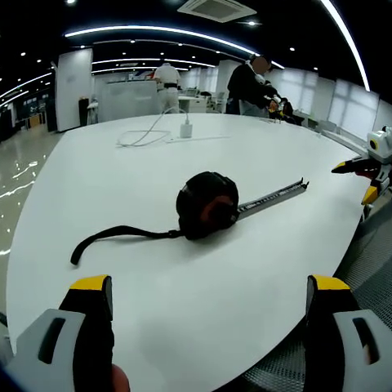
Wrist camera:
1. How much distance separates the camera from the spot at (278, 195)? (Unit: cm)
32.9cm
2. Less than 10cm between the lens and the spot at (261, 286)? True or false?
false
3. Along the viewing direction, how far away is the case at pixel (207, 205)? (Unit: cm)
20.3cm
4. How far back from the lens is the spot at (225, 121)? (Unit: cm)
101.3cm
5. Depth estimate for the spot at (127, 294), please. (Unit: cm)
16.1cm
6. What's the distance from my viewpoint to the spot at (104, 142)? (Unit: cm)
56.4cm
